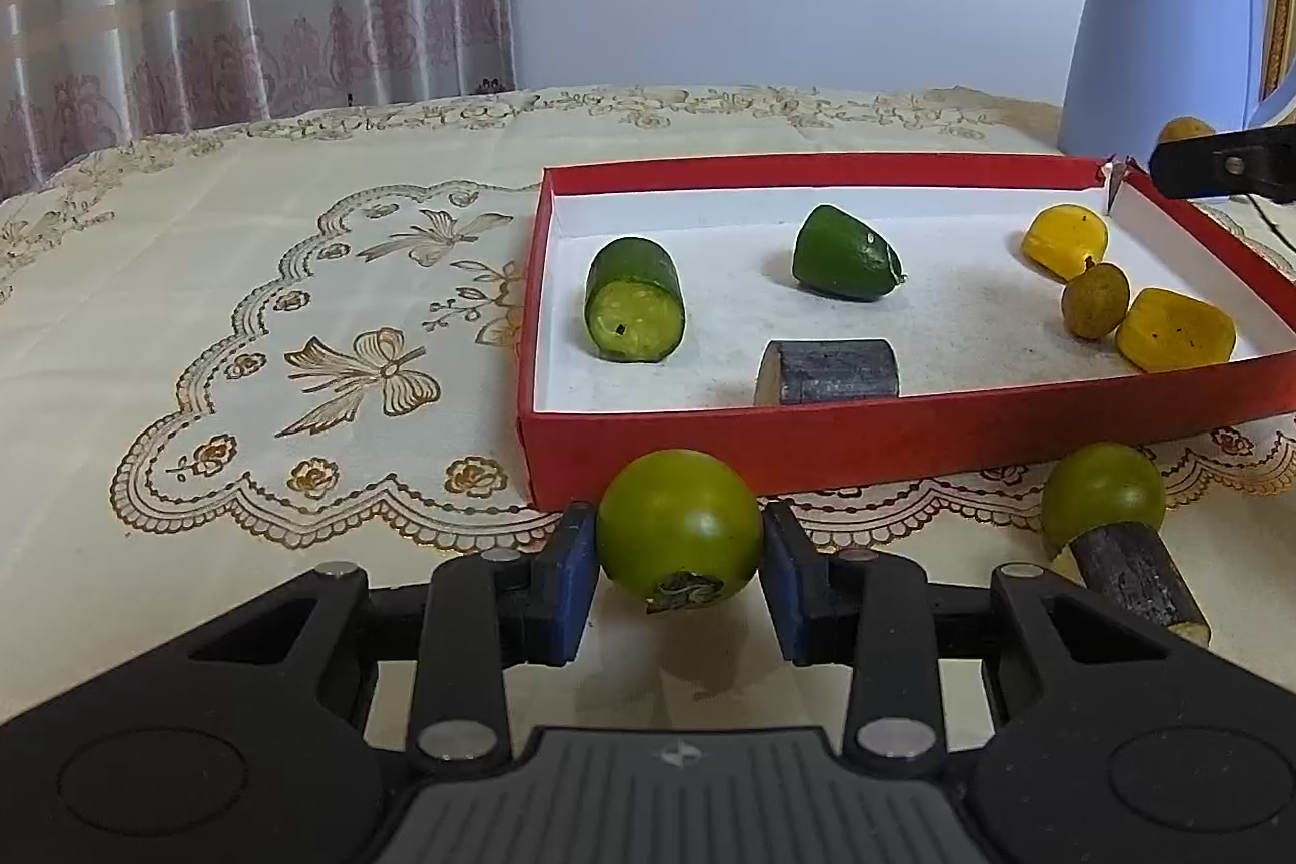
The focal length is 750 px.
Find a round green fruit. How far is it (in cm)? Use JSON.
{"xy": [681, 541], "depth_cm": 13.3}
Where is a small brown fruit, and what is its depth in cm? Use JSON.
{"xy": [1094, 300], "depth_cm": 26.4}
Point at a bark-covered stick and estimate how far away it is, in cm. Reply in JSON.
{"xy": [1137, 581], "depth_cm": 13.5}
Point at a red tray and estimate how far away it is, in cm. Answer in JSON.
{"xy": [936, 441], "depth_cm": 20.1}
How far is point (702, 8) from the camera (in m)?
1.177
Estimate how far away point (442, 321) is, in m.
0.286
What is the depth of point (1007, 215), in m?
0.372
